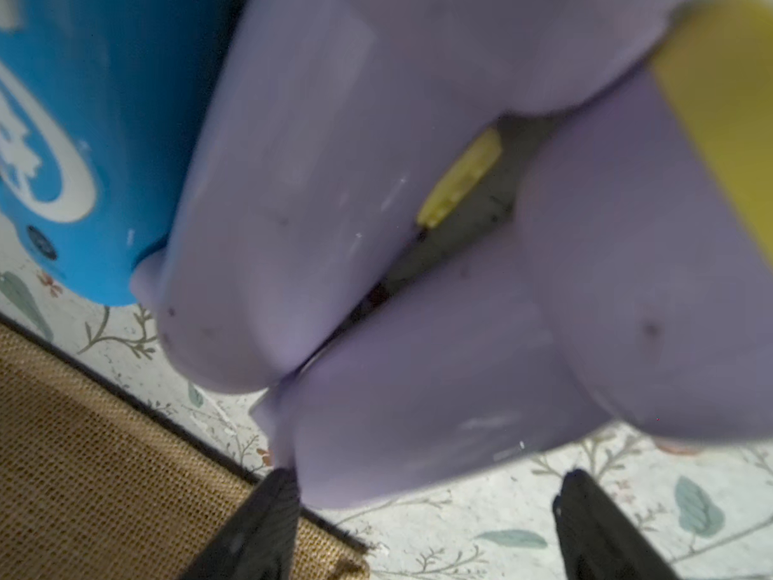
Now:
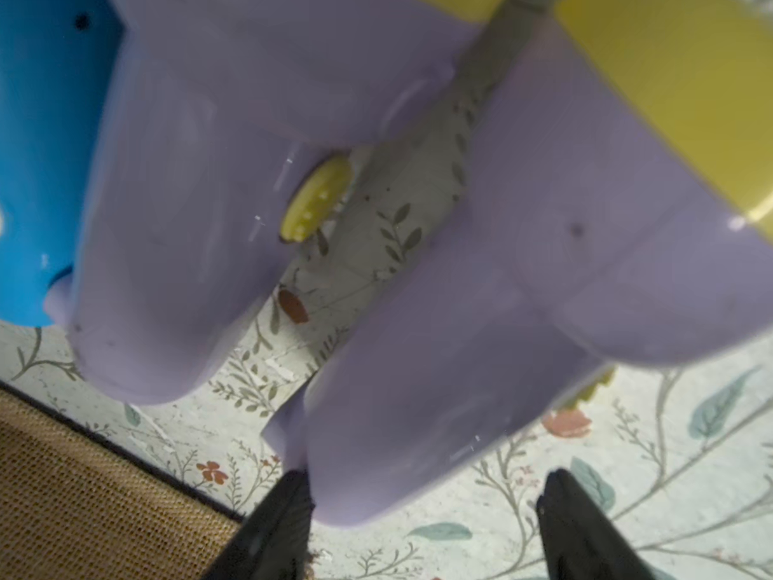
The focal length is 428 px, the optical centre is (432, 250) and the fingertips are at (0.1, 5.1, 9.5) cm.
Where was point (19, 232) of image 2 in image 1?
[111, 206]
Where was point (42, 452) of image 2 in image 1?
[105, 428]
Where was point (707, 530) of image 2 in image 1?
out of view
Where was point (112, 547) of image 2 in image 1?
[171, 528]
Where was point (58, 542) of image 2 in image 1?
[121, 519]
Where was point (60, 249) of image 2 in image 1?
[149, 225]
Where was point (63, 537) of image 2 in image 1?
[125, 514]
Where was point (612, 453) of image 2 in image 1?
[730, 475]
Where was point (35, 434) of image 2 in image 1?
[97, 410]
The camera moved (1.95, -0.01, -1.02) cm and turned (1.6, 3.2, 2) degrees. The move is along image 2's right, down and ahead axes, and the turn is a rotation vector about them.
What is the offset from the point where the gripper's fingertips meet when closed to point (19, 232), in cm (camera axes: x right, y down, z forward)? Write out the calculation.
Same point in image 1: (111, 206)
Lens distortion: small
Corrected for the turn = (111, 206) rotated by (-1.6, -3.2, -2) degrees = (72, 228)
Disparity in x = 72 - 19 = 53 px
Pixels from centre = 72 - 432 = -360 px
Depth = (focal length · move right - pixels from centre · move ahead) / disparity = (428 · 1.95 - (-360) · (-1.02)) / 53 = (834.6 - 367.2) / 53 = 467.4 / 53 = 8.8 cm
Right of the camera = (x - centre x) · depth / focal length = (19 - 432) · 8.8 / 428 = -8.5 cm
Down from the camera = (y - centre y) · depth / focal length = (232 - 250) · 8.8 / 428 = -0.4 cm
From the fingertips = (right, down, depth) - fingertips = (-8.5, -0.4, 8.8) - (0.1, 5.1, 9.5) = (-8.6, -5.5, -0.7) cm
Between the fingers? no
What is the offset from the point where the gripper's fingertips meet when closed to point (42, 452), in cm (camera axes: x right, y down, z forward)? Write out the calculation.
Same point in image 1: (105, 428)
Lens distortion: small
Corrected for the turn = (105, 428) rotated by (-1.6, -3.2, -2) degrees = (68, 463)
Disparity in x = 68 - 42 = 26 px
Pixels from centre = 68 - 432 = -364 px
Depth = (focal length · move right - pixels from centre · move ahead) / disparity = (428 · 1.95 - (-364) · (-1.02)) / 26 = (834.6 - 371.28) / 26 = 463.32 / 26 = 17.8 cm
Right of the camera ≈ -16.2 cm
Down from the camera ≈ 7.9 cm
From the fingertips = (right, down, depth) - fingertips = (-16.2, 7.9, 17.8) - (0.1, 5.1, 9.5) = (-16.3, 2.8, 8.3) cm
Between the fingers? no
